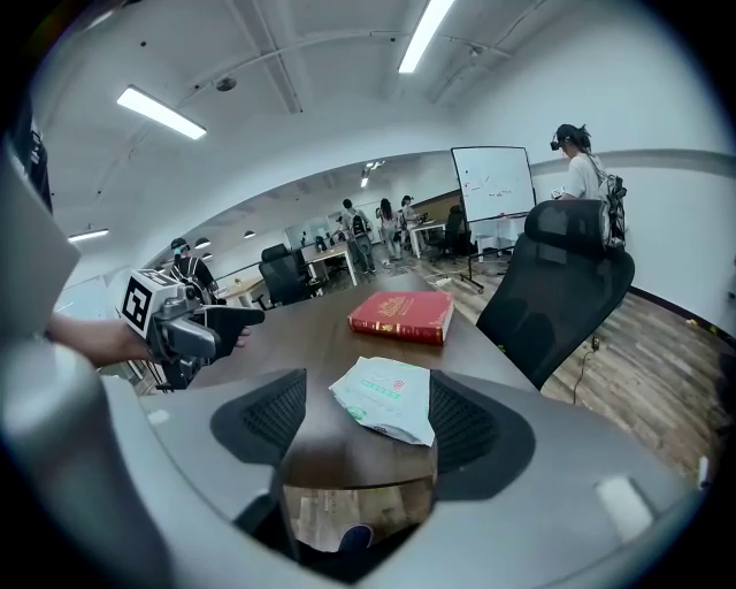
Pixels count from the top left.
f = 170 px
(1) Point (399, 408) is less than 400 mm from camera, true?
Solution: yes
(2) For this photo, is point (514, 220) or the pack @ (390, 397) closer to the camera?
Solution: pack @ (390, 397)
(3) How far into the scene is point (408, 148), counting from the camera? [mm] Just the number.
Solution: 2636
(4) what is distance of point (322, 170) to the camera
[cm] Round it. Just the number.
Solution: 261
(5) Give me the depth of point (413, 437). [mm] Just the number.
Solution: 184
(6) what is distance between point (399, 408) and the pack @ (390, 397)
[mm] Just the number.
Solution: 27
